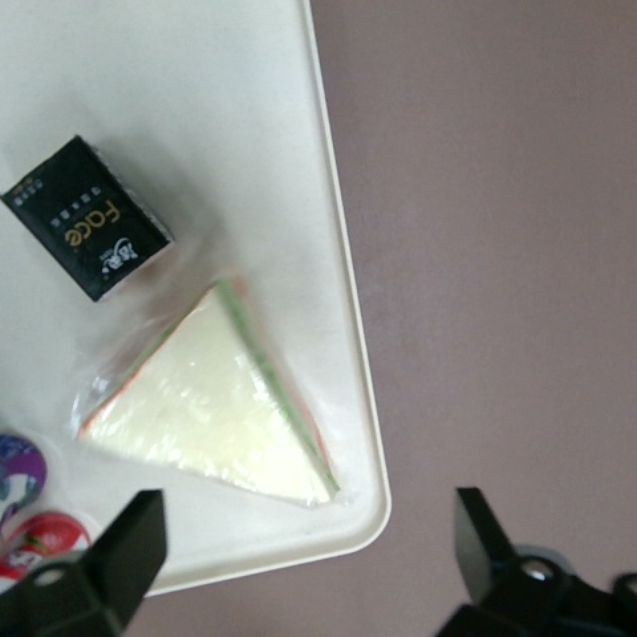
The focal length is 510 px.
Q: Looking at this frame, how far are the fingertips from the tray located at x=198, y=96? Tell me briefly.
A: 239 millimetres in a straight line.
